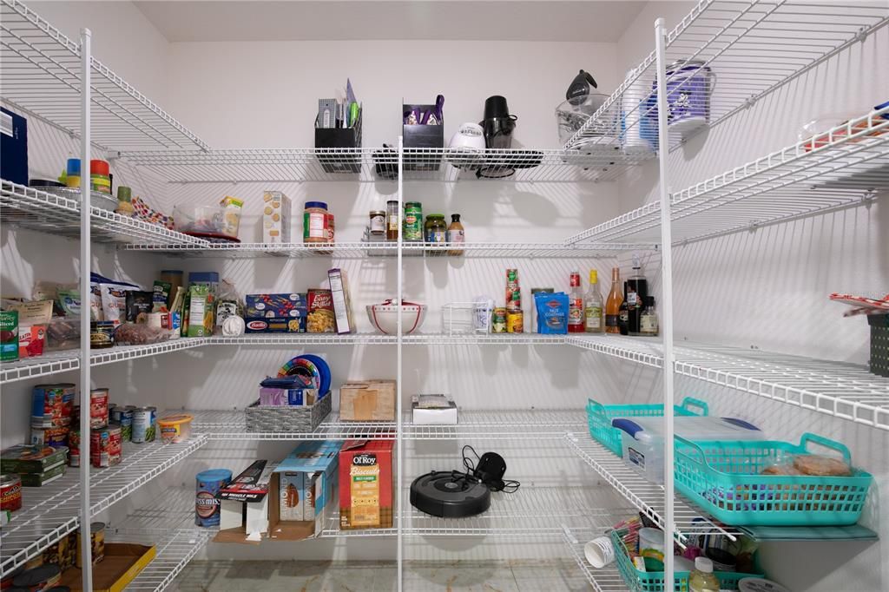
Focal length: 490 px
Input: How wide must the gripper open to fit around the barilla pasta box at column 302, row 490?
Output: 0.16 meters.
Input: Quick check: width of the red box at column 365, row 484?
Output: 0.14 meters.
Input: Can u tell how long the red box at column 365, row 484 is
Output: 0.24 meters.
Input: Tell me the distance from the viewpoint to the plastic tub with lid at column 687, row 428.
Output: 0.99 meters.
